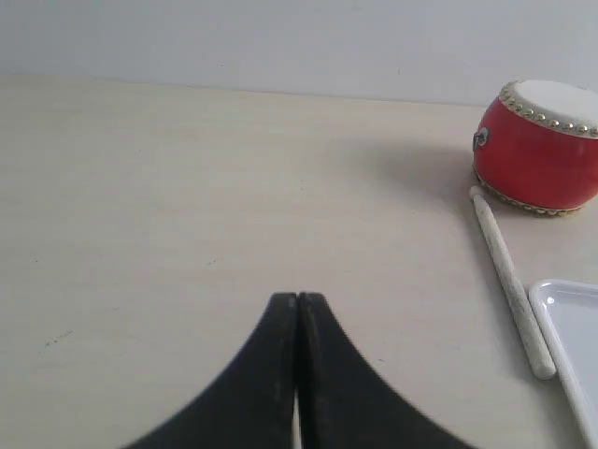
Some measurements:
- you're the gripper. is the tray @ (571, 313) less than 80cm from your fingertips? (Y/N)
- Y.
